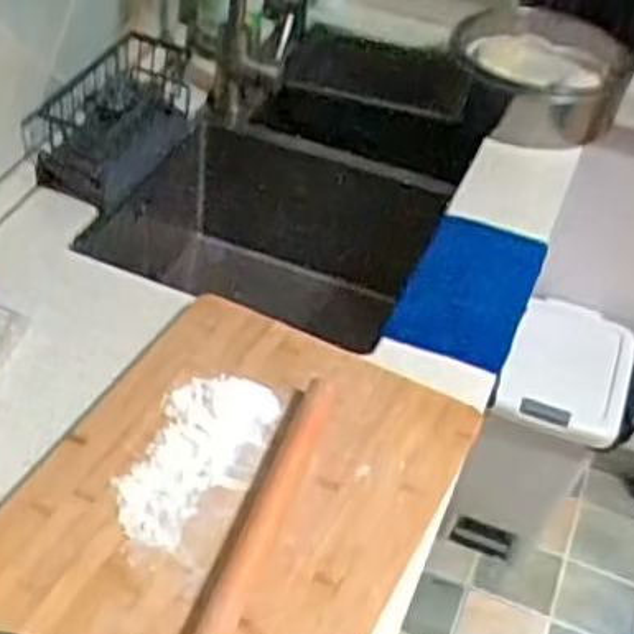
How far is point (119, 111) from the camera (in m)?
1.153
